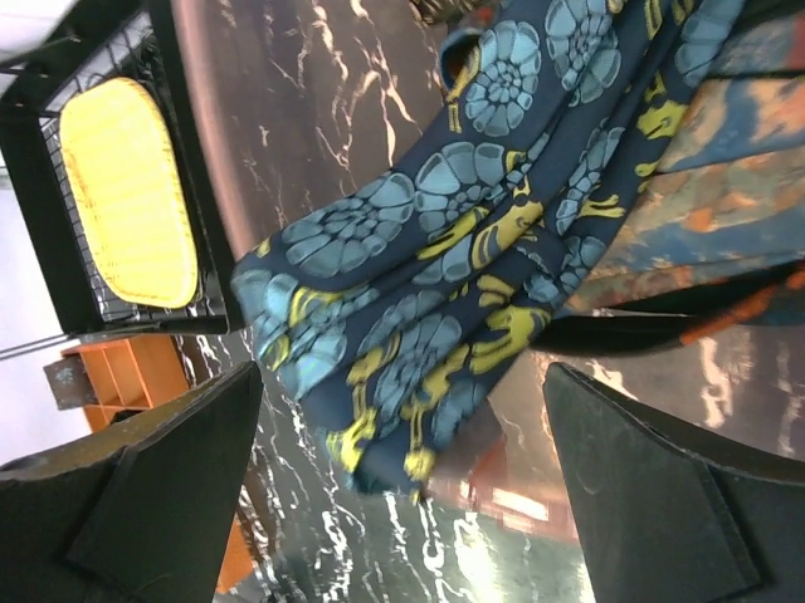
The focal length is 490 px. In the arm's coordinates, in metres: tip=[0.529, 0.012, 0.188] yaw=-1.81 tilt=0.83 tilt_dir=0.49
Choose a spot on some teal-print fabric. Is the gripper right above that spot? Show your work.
Teal-print fabric: pixel (393, 304)
Going straight down, the gripper lands at: (487, 323)
Offset right in the image ≈ -0.026 m
Offset up in the image ≈ 0.009 m
Image right, in the arm's axes = (cos(yaw), sin(yaw)) = (cos(-1.81), sin(-1.81)) = (-0.237, -0.972)
Image up, in the arm's axes = (-sin(yaw), cos(yaw)) = (0.972, -0.237)
Move = offset right × image right + offset up × image up = -0.026 × (-0.237, -0.972) + 0.009 × (0.972, -0.237) = (0.015, 0.023) m
Goal = tip + move = (0.529, 0.012) + (0.015, 0.023) = (0.544, 0.035) m
Distance to move = √(0.015² + 0.023²) = 0.027 m
Lined up (within 0.02 m)? 0.027 ≥ 0.02, so no
